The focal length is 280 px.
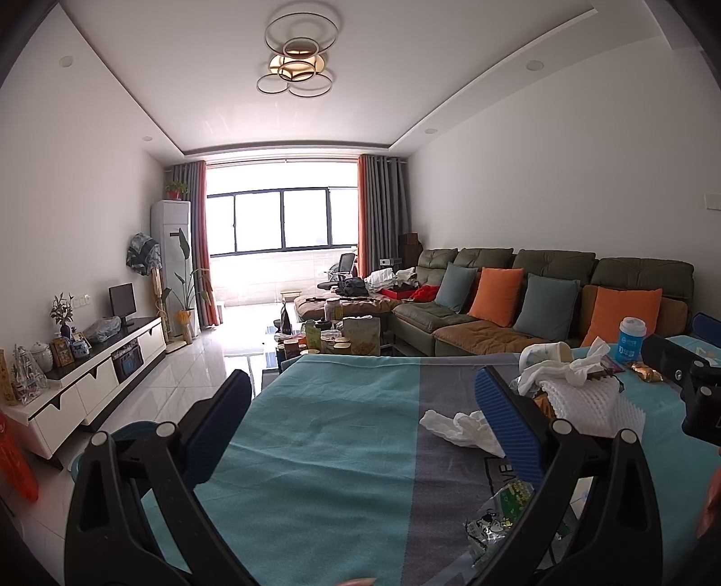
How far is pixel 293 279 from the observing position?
4919 mm

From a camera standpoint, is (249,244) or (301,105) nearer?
(301,105)

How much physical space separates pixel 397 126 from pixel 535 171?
1788 mm

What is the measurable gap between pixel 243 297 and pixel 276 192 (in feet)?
6.62

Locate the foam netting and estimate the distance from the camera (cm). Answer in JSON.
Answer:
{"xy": [590, 397], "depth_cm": 17.6}

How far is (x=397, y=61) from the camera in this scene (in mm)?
1571

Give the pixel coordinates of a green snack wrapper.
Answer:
(500, 519)

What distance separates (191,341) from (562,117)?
415.6 centimetres

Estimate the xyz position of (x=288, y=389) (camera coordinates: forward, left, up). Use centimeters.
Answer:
(36.0, 10.4, -13.6)

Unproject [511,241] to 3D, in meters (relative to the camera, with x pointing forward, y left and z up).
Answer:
(2.139, -1.281, 0.431)

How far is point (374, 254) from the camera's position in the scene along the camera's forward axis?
12.634 feet

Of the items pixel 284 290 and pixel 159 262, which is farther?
pixel 284 290

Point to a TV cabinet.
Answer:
(99, 361)

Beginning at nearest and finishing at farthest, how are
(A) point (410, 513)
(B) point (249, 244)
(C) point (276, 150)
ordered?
(A) point (410, 513), (C) point (276, 150), (B) point (249, 244)

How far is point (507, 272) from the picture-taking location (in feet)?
5.66

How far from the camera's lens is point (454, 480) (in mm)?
186

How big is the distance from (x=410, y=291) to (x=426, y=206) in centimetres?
140.2

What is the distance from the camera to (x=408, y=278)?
10.179 feet

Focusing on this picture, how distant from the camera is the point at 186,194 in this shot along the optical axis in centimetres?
294.9

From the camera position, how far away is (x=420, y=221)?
146.14 inches

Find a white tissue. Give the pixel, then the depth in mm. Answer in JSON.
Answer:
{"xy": [460, 426], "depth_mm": 228}
